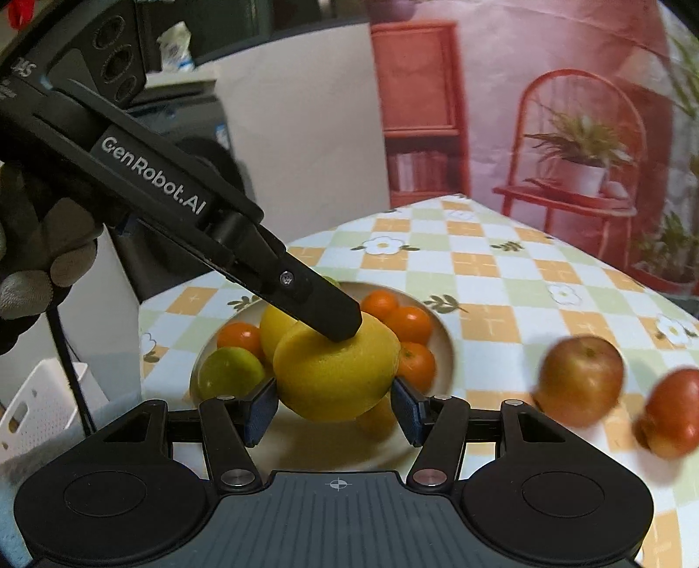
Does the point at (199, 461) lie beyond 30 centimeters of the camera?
no
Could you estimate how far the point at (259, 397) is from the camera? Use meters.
About 0.110 meters.
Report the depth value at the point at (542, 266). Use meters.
Its depth is about 0.343 meters.
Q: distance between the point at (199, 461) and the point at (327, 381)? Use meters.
Roughly 0.141 meters.
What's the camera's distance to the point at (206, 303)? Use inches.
14.4 inches from the camera.
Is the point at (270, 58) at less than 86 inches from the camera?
yes
